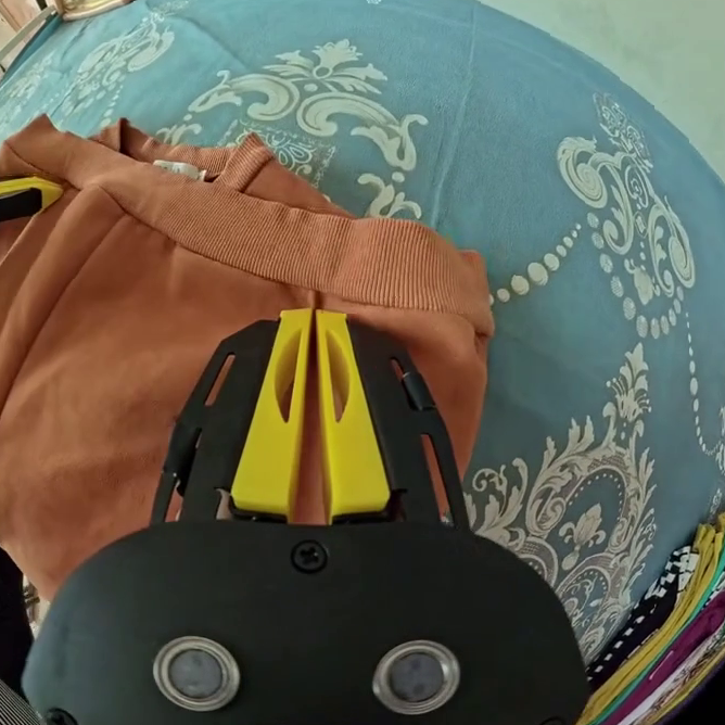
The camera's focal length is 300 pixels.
The picture puts the point at (111, 236) at a depth of 0.203 meters.
The point at (179, 252) appears at a camera distance of 0.217 meters.
The camera's distance to the point at (178, 91) is greater than its distance to the point at (61, 149) by 0.078 meters.
In this image, the depth of the point at (317, 115) is roughly 0.280 meters.
The estimated distance from the point at (179, 252) to the point at (61, 149) is 0.279 meters.
Measured in 3D, the distance from the point at (111, 236) to the point at (317, 115) is 0.270 meters.
The distance between the lens and the point at (542, 129) is 0.301 meters.
